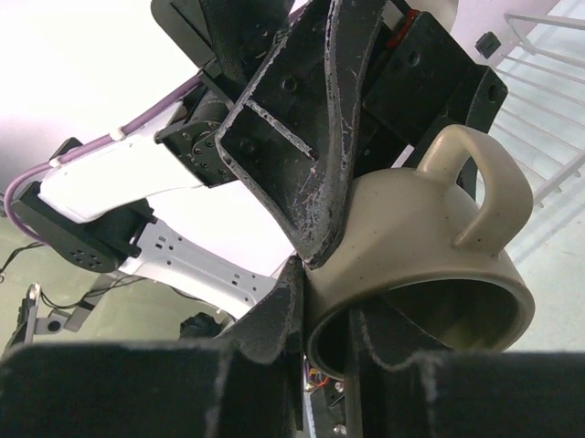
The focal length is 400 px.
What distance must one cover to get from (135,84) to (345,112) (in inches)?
25.59

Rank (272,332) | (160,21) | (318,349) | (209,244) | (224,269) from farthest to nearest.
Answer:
(209,244) → (224,269) → (160,21) → (318,349) → (272,332)

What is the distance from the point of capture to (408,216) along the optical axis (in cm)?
9.9

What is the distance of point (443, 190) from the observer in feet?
0.342

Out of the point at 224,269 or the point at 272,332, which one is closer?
the point at 272,332

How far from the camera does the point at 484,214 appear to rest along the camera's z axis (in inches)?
3.41

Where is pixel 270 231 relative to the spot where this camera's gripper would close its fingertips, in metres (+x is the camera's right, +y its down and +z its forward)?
(-0.060, 0.010, 0.733)

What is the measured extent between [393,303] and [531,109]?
545 mm

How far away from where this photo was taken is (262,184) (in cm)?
15.2

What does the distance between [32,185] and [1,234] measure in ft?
1.690

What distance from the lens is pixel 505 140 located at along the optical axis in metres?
0.553

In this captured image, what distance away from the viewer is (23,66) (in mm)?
663

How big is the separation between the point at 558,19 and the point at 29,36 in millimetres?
760

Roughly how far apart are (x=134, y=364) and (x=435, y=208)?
3.27 inches

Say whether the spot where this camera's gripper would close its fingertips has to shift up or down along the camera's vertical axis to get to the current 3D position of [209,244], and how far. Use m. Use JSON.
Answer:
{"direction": "down", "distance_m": 0.038}

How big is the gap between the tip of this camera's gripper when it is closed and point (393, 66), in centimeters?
8.8

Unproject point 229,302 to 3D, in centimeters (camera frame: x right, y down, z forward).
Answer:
(-8.0, 10.9, 52.2)

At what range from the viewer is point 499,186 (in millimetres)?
86

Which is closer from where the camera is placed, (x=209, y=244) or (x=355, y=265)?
(x=355, y=265)

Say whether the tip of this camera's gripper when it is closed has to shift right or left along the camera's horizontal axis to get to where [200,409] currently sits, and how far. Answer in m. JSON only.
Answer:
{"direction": "left", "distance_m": 0.021}

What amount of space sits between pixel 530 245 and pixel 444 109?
0.343 m

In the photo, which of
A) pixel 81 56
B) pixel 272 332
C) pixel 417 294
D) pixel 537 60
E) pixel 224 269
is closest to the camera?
pixel 272 332

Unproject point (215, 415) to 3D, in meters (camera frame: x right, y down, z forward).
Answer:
(-0.007, 0.017, 0.035)

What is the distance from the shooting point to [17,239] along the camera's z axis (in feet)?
2.682

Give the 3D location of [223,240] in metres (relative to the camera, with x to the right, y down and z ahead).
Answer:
(-0.148, 0.047, 0.883)

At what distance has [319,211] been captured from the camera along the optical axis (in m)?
0.125
